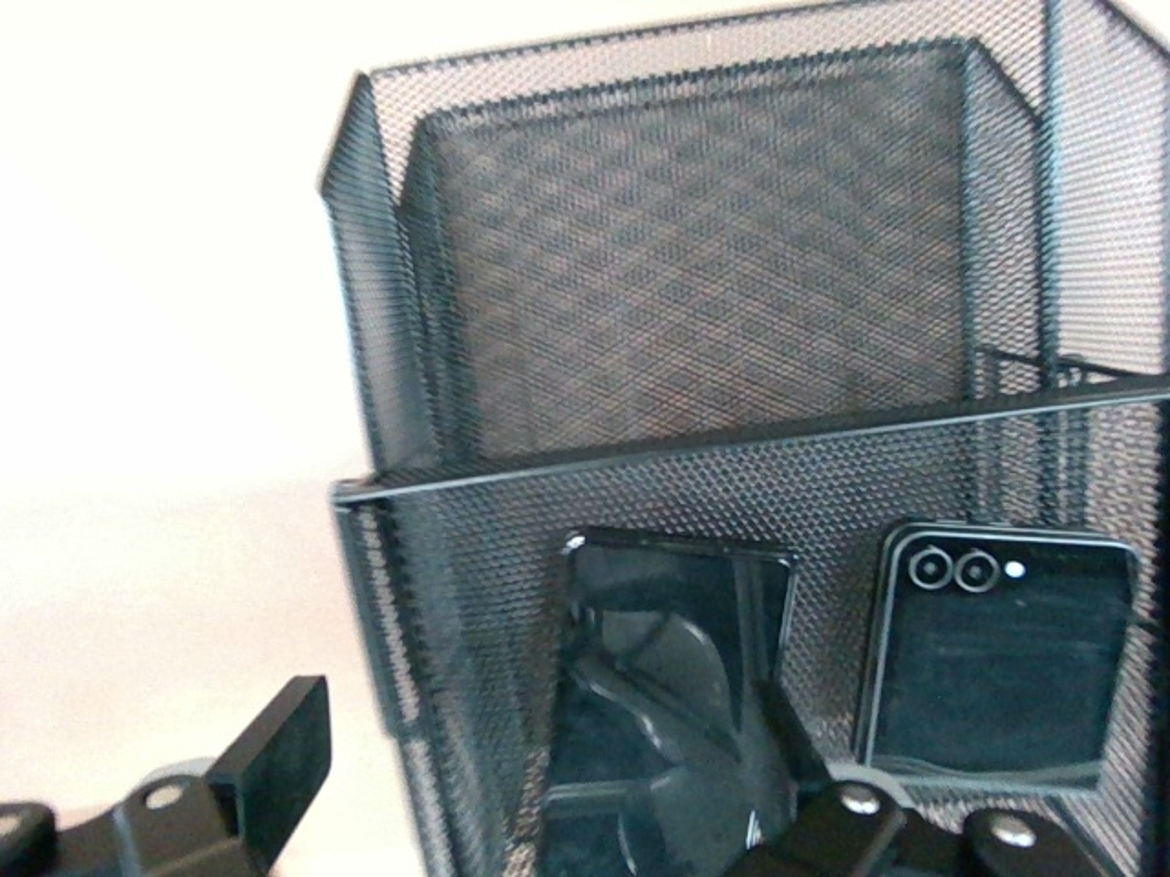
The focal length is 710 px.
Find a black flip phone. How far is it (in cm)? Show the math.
Location: (1000, 622)
Edges: (870, 639), (1116, 675)
Apparent size = √((1116 − 870)² + (675 − 639)²) = 249 px
Real size ≈ 7.4 cm
Distance from the camera = focal length × real size / apparent size = 710 × 7.4 / 249 = 21.1 cm
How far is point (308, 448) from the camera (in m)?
0.35
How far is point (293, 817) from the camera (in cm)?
13.2
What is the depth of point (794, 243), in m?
0.33
